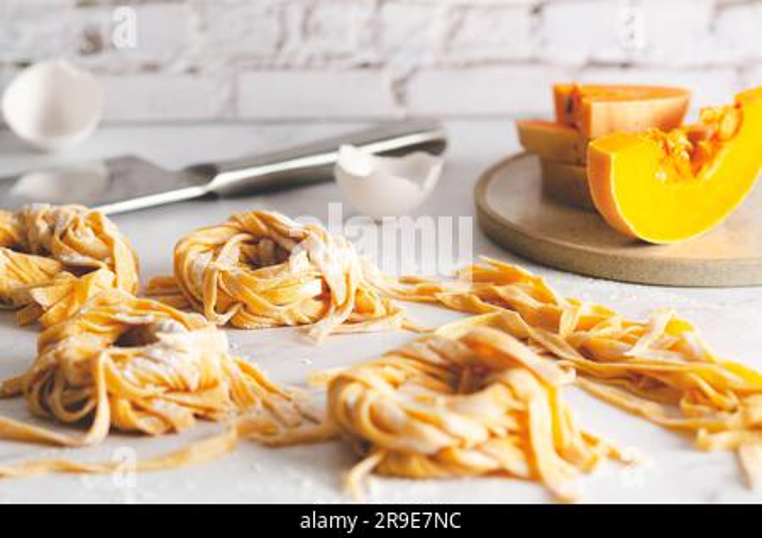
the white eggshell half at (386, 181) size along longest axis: 5.0 cm
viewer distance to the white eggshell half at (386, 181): 90.0 cm
